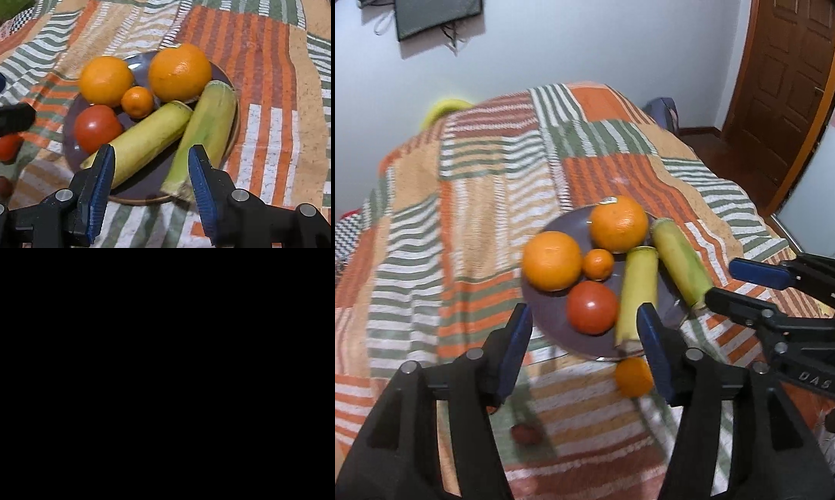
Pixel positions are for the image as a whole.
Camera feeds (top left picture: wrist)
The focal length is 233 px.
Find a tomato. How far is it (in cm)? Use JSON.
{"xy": [99, 128], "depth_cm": 21.0}
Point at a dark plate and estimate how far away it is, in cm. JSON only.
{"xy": [74, 147], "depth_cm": 23.8}
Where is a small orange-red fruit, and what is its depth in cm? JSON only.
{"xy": [5, 147], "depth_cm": 24.3}
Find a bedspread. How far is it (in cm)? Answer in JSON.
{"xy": [269, 42], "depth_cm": 30.4}
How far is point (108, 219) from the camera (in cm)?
18.2
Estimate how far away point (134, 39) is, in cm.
36.3
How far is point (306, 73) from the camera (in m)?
0.24
